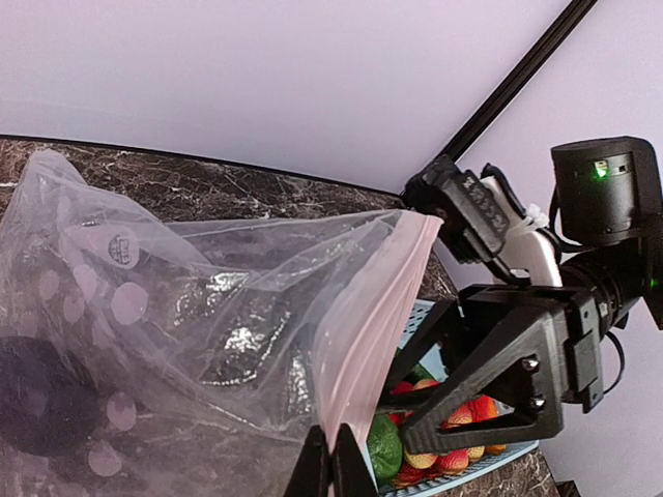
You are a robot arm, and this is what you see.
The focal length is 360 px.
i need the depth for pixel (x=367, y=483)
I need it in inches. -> Estimated at 2.5 in.
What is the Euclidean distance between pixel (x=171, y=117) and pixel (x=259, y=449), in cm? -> Close to 42.6 cm.
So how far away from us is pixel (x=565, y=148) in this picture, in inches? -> Roughly 6.7 in from the viewpoint.
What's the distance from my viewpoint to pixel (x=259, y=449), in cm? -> About 27.9 cm from the camera.
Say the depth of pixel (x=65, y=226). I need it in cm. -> About 30.0 cm.
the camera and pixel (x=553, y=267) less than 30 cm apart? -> Yep.
